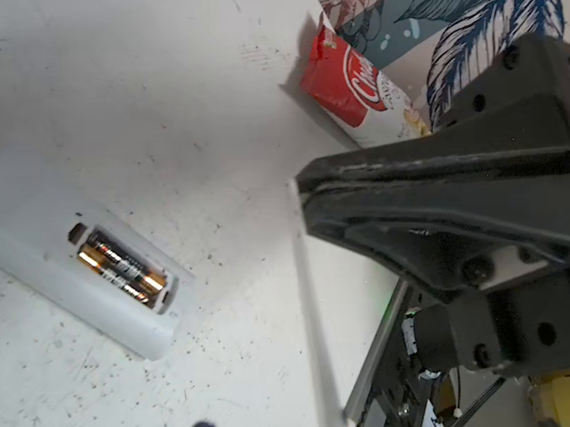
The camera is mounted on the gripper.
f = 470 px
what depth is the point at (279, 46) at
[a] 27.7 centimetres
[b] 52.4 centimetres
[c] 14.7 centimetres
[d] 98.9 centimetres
b

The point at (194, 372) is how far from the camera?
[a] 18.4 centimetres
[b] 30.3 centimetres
b

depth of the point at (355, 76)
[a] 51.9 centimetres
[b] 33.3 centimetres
a

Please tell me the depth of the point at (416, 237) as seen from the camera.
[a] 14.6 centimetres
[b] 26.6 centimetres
a

